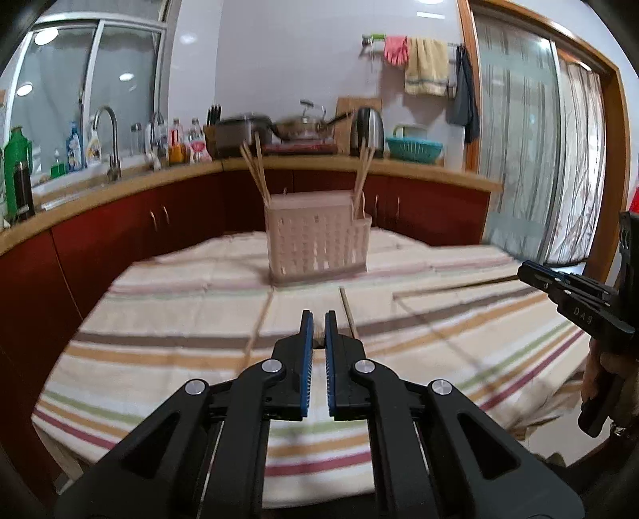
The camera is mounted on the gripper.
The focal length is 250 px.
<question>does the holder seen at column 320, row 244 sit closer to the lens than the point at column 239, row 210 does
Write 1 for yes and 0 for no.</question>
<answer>1</answer>
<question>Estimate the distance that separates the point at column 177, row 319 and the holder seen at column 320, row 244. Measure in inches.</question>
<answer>10in</answer>
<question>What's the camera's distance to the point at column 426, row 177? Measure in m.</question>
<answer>0.74m</answer>
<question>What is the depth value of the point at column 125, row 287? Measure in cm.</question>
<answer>39cm</answer>
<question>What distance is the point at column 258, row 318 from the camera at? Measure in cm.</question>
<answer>35cm</answer>
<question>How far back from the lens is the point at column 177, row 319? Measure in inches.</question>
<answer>13in</answer>
